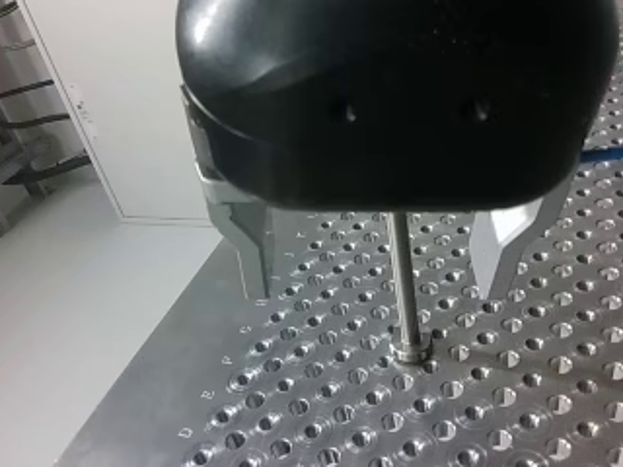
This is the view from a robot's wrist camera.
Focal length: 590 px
> Give the depth of point column 614, row 277 relative to the camera. Answer in cm. Answer in JSON.
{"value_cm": 27.6}
> Point column 6, row 288 is how far from point column 300, row 376 in cm? Answer in JSON.
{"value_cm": 163.7}
> Find the distance between point column 300, row 376 and the camera. Answer in cm. Answer in JSON.
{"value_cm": 25.9}
> Kindly provide the distance between point column 524, row 399 and point column 571, row 294. Answer in cm. Answer in JSON.
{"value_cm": 6.6}
> Is it the case that point column 6, row 288 is closer to the camera than point column 230, row 413? Answer in JSON.
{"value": false}
> What's the distance between point column 139, row 250 and point column 614, row 277 in cm? Answer in JSON.
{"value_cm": 155.5}
> Tell which is farther away: point column 524, row 399 or point column 571, row 294. Answer in JSON.
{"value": "point column 571, row 294"}
> Where along the depth axis is point column 139, row 250, counting from the camera in cm? Answer in JSON.
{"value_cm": 169.7}
